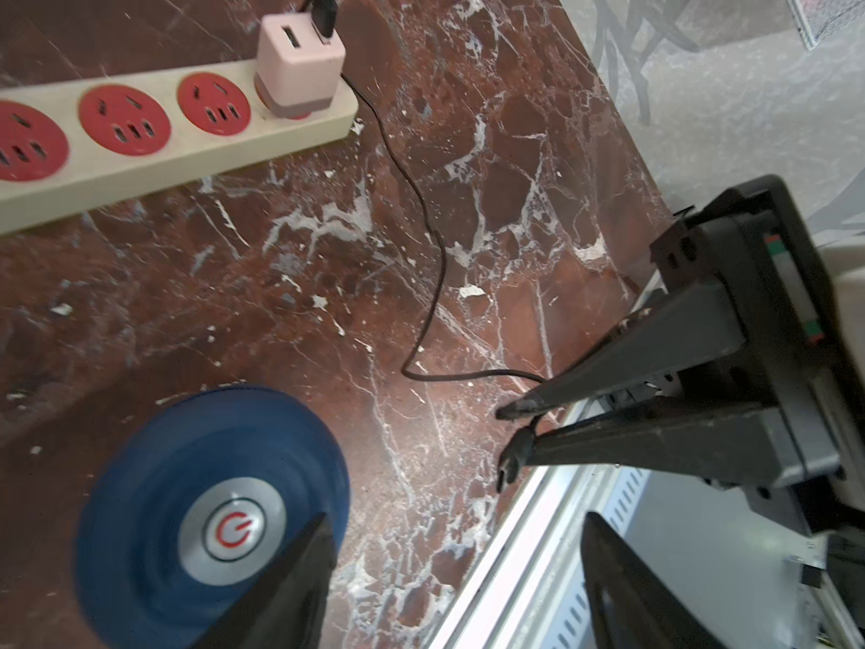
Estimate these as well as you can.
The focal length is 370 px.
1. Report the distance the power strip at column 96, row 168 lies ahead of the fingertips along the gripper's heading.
13.3 cm
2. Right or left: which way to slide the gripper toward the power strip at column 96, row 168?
Left
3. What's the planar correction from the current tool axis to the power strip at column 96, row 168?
Left 18.0 cm; up 7.1 cm
